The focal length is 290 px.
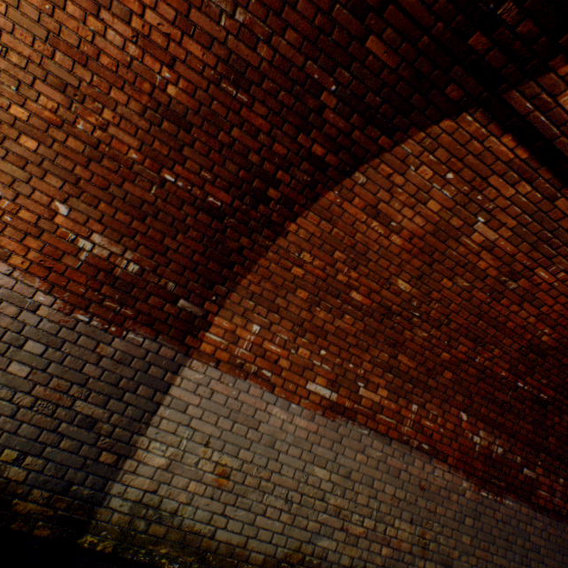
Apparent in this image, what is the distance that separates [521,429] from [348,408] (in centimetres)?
274

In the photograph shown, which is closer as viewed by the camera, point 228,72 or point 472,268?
point 228,72

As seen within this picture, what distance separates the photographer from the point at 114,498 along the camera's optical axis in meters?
2.32

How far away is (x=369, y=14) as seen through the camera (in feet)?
6.56

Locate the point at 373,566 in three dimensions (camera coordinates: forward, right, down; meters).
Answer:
(2.96, 0.93, 2.92)

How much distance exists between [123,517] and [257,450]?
117 cm

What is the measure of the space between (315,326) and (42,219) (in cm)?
273

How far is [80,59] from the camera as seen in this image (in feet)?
7.82

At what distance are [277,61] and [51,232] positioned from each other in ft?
7.85

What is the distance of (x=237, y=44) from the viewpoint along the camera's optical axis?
7.47ft

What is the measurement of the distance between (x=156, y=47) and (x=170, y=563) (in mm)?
4253

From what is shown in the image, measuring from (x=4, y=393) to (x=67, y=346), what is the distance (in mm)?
502

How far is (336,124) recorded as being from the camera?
253 cm

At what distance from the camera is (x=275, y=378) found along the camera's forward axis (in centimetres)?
296

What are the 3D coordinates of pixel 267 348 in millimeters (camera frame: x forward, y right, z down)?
(2969, -177, 668)

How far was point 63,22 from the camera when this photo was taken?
2.28 m

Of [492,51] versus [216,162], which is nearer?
[492,51]

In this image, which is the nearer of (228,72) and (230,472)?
(228,72)

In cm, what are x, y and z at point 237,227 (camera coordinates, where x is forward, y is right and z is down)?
(289, -47, -57)

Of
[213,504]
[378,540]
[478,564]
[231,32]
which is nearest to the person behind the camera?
[231,32]

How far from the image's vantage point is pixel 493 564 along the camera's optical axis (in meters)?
3.48

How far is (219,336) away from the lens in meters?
2.83

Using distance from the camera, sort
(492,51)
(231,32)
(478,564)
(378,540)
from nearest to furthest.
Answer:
(492,51)
(231,32)
(378,540)
(478,564)
